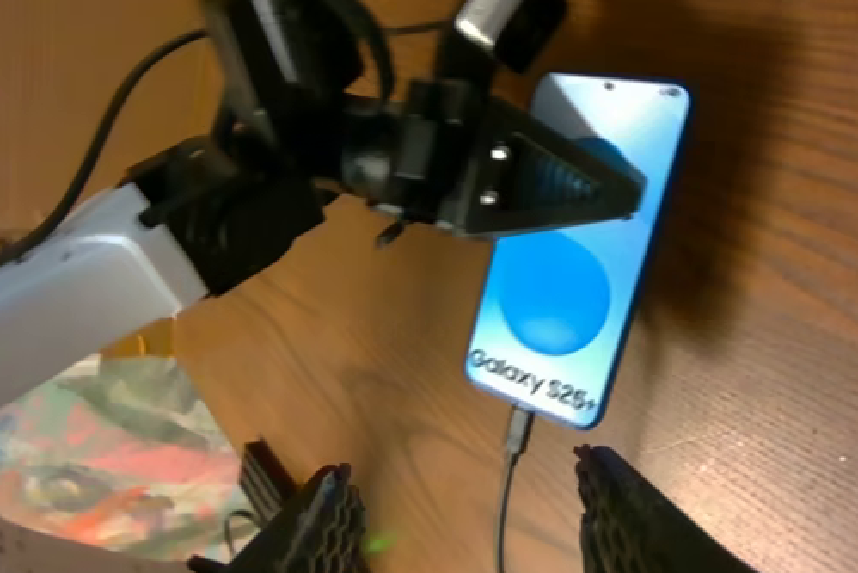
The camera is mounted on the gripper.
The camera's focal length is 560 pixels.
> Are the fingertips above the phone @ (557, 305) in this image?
No.
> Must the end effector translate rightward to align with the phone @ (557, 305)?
Yes.
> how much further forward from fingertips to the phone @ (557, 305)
16.1 centimeters.
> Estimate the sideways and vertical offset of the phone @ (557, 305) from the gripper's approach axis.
5.0 centimeters to the right and 3.9 centimeters down.
